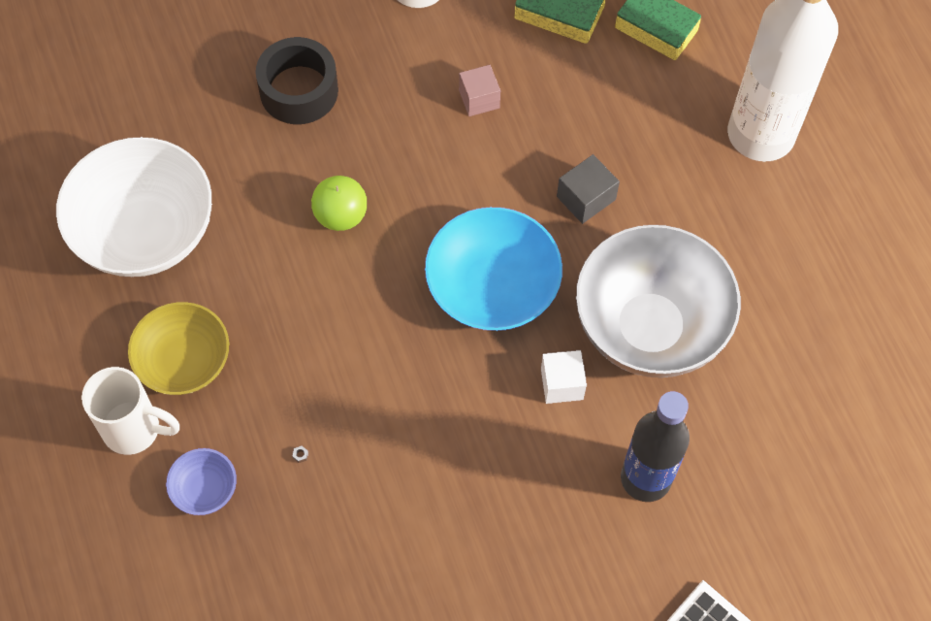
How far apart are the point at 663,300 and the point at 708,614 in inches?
15.37

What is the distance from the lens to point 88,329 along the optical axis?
6.014 ft

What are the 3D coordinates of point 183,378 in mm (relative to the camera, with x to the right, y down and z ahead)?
(-335, 81, 1803)

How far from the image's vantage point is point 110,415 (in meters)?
1.78

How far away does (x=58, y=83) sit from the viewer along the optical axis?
197.9 cm

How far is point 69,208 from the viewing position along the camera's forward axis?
6.074ft

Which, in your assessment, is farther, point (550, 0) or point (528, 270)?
point (550, 0)

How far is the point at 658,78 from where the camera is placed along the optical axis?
1.99 m

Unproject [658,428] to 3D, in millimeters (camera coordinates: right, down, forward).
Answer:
(201, 123, 1585)

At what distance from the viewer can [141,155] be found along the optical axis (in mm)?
1888

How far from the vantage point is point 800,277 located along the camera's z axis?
6.147 ft

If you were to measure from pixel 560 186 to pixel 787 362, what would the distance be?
0.35 meters

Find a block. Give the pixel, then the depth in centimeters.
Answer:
(588,188), 186.7 centimeters

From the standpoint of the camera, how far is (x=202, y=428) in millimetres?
1781

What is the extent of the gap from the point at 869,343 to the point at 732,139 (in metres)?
0.32

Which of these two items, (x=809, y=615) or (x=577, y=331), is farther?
(x=577, y=331)

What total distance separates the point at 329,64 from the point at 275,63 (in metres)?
0.08

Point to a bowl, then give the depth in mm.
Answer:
[178,348], 1819 mm

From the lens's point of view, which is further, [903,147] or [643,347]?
[903,147]
